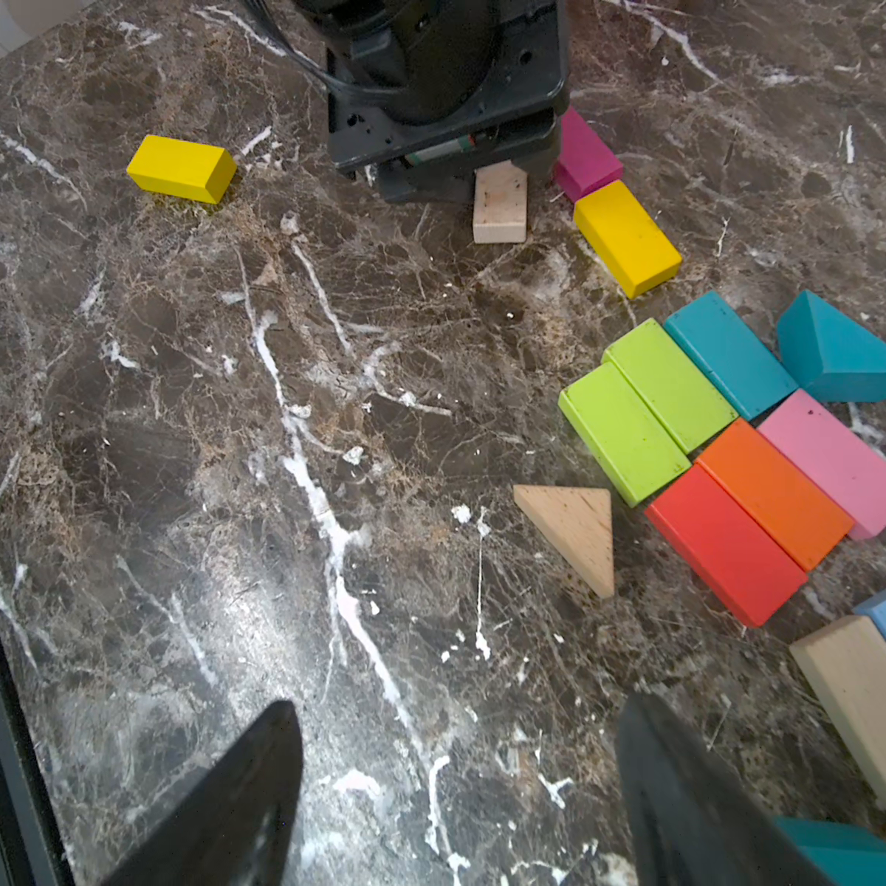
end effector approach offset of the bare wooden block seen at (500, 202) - 0.24 m
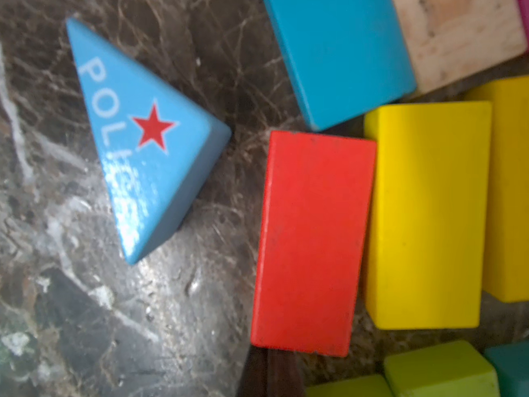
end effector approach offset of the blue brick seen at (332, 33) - 0.02 m
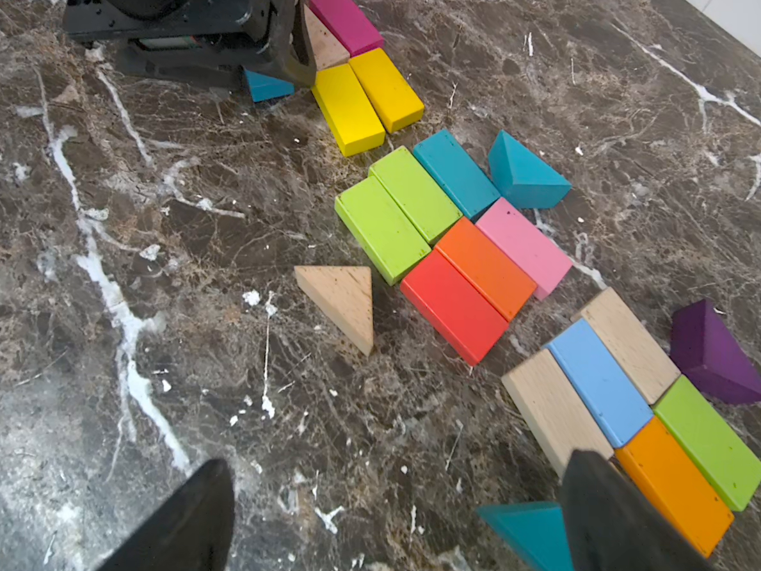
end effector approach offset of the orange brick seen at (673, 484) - 0.08 m
